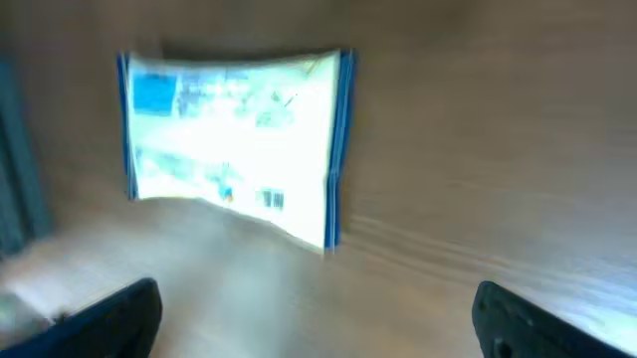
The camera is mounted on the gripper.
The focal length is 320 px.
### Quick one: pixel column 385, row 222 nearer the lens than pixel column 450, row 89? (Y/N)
N

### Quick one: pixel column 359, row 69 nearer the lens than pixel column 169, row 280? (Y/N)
Y

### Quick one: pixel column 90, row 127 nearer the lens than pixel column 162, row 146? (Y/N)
N

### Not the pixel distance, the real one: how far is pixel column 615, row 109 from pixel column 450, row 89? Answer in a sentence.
The 3D distance between pixel column 615, row 109 and pixel column 450, row 89 comes to 3 inches.

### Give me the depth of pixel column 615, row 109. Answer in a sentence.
The distance between the lens and pixel column 615, row 109 is 6 inches.

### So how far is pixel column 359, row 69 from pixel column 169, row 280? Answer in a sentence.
In the real scene, pixel column 359, row 69 and pixel column 169, row 280 are separated by 13 inches, point to point.

